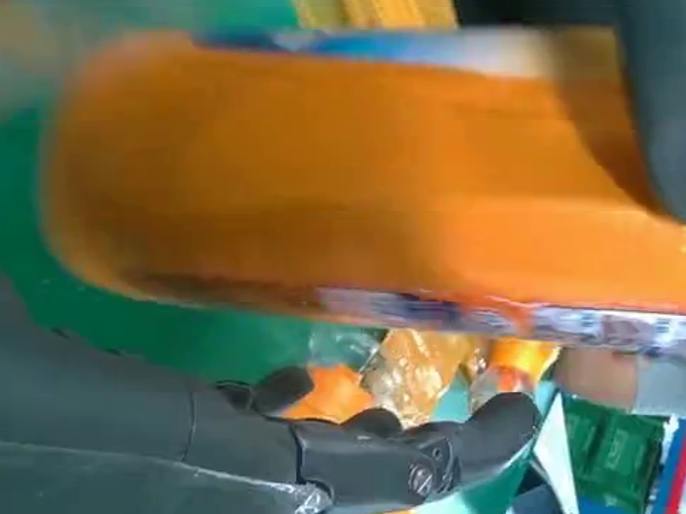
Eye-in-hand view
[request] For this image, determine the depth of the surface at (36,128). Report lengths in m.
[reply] about 0.240 m
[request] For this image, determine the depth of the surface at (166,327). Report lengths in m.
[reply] about 0.310 m
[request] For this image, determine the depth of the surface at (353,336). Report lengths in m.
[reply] about 0.445 m
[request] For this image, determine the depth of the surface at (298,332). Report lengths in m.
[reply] about 0.400 m
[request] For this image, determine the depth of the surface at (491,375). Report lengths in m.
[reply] about 0.604 m
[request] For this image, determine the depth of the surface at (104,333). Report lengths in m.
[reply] about 0.282 m
